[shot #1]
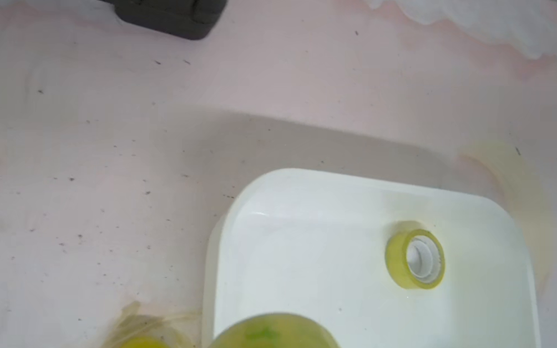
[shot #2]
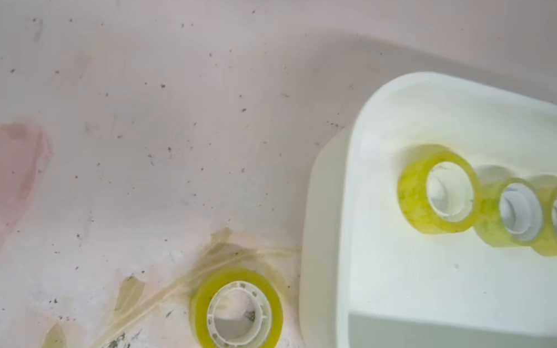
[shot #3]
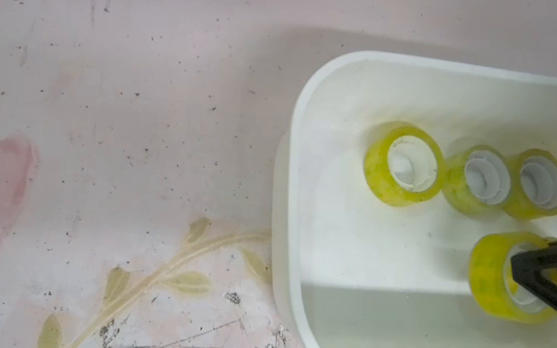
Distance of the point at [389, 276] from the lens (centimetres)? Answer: 25.8 cm.
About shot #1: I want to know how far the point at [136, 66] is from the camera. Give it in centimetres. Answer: 26.2 cm.
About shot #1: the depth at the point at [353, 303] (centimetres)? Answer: 30.2 cm.
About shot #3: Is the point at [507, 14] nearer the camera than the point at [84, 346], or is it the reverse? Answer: The point at [84, 346].
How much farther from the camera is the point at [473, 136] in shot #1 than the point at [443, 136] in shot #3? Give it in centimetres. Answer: 11.6 cm.
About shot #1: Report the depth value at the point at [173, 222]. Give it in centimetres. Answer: 25.2 cm.
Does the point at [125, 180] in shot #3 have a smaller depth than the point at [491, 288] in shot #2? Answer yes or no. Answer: Yes.
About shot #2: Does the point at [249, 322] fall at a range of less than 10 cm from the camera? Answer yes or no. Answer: No.
